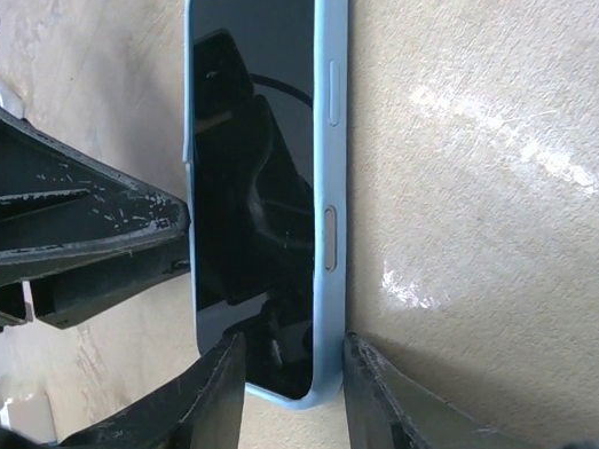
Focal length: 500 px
How far to the left or right of where the gripper is pointing is the phone?
Answer: 0.8 centimeters to the left.
how far till the fingertips are even with the phone
(A) 3.8 centimeters
(B) 7.6 centimeters
(C) 0.9 centimeters
(D) 1.9 centimeters
Answer: B
